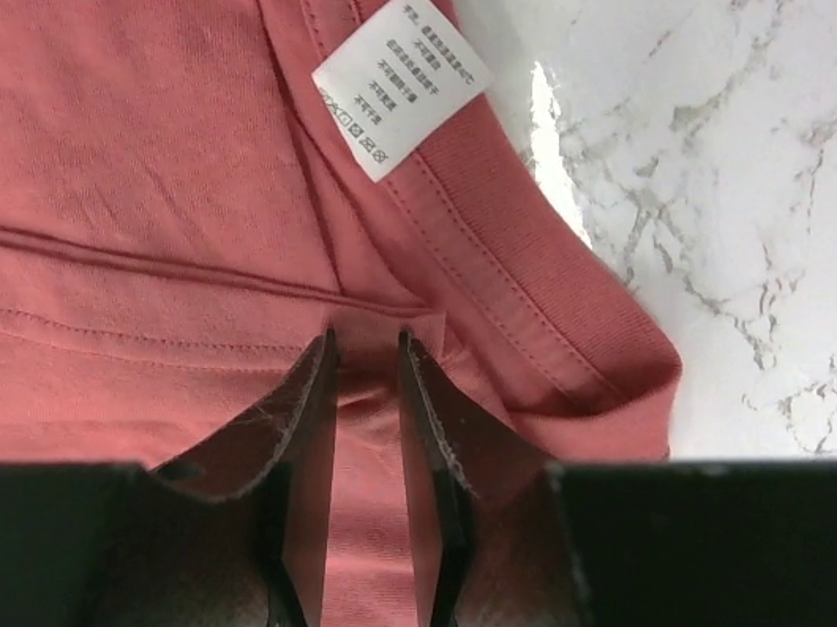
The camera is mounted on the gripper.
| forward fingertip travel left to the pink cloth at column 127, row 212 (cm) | 2.2 |
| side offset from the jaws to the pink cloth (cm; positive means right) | -5.6 |
